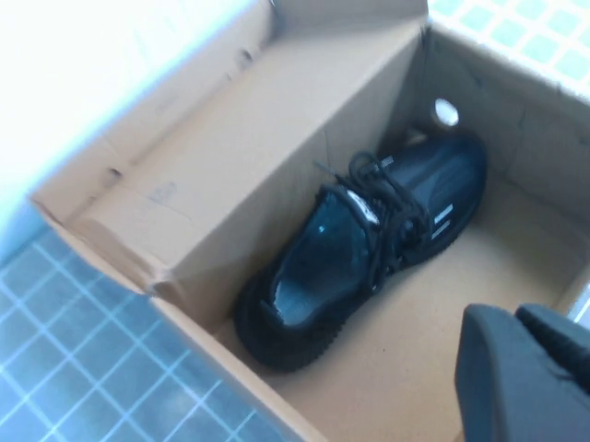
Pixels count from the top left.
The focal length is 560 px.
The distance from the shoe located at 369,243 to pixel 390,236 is 1.7 centimeters.
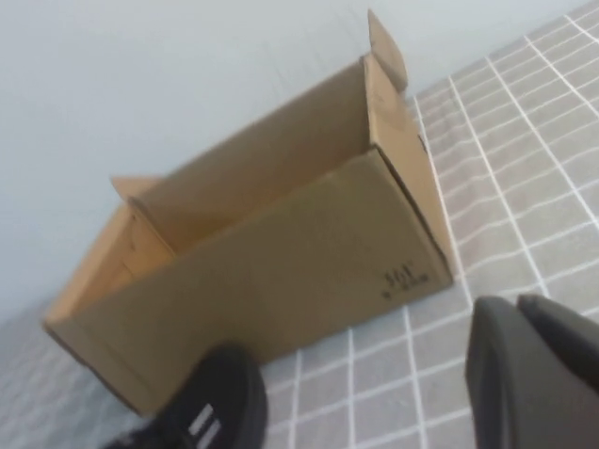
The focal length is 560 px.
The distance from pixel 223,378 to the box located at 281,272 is 10.4 centimeters.
